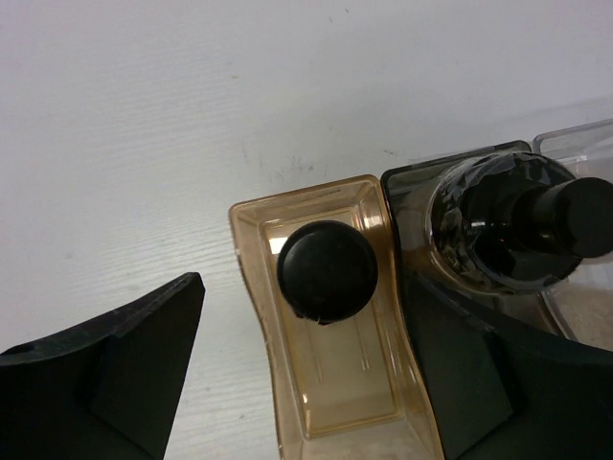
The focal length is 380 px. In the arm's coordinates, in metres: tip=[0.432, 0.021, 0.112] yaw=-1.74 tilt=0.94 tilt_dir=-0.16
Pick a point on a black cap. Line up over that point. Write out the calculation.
Black cap: at (327, 264)
Going straight down, the gripper lands at: (303, 281)
Offset right in the image ≈ 0.009 m
Offset up in the image ≈ 0.007 m
Image right, in the arm's axes = (cos(yaw), sin(yaw)) = (cos(-1.74), sin(-1.74)) = (-0.168, -0.986)
Image up, in the arm's axes = (-sin(yaw), cos(yaw)) = (0.986, -0.168)
Move = offset right × image right + offset up × image up = 0.009 × (-0.168, -0.986) + 0.007 × (0.986, -0.168) = (0.005, -0.010) m
Target = tip + move = (0.432, 0.021) + (0.005, -0.010) = (0.437, 0.011) m
Length of the move = √(0.005² + (-0.010)²) = 0.011 m
Lined up already (within 0.02 m)? 0.011 < 0.02, so yes
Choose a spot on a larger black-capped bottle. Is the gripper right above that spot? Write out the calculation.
Larger black-capped bottle: at (505, 222)
Going straight down, the gripper lands at: (303, 281)
Offset right in the image ≈ 0.075 m
Offset up in the image ≈ 0.022 m
Image right, in the arm's axes = (cos(yaw), sin(yaw)) = (cos(-1.74), sin(-1.74)) = (-0.168, -0.986)
Image up, in the arm's axes = (-sin(yaw), cos(yaw)) = (0.986, -0.168)
Move = offset right × image right + offset up × image up = 0.075 × (-0.168, -0.986) + 0.022 × (0.986, -0.168) = (0.009, -0.078) m
Target = tip + move = (0.432, 0.021) + (0.009, -0.078) = (0.441, -0.057) m
Length of the move = √(0.009² + (-0.078)²) = 0.079 m
Lined up (within 0.02 m)? 0.079 ≥ 0.02, so no
